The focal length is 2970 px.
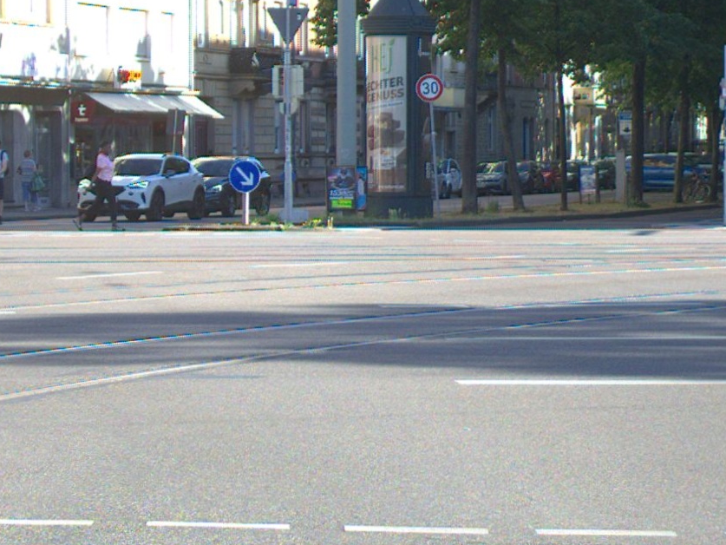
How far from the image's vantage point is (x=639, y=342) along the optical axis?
790 inches

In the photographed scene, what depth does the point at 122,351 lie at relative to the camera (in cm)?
1897

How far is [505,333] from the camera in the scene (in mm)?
20668

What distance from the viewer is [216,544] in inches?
417

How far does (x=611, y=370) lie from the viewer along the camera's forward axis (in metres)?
18.0

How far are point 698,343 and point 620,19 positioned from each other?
197 ft

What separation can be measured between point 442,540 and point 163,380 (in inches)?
251

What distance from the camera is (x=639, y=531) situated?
437 inches

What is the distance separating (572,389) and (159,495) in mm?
5208

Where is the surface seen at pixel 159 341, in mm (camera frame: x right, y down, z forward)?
(-1355, 454, 19809)

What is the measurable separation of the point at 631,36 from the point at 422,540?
69508 millimetres

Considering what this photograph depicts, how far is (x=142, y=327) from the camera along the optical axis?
21.2 m

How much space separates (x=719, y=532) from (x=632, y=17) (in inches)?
2647

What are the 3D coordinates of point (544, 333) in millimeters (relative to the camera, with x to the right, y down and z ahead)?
(1256, 421, 20641)

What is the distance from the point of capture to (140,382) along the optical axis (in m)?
16.7

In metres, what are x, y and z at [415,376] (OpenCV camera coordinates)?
(0.30, 0.60, 17.42)

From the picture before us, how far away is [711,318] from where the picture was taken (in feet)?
73.9
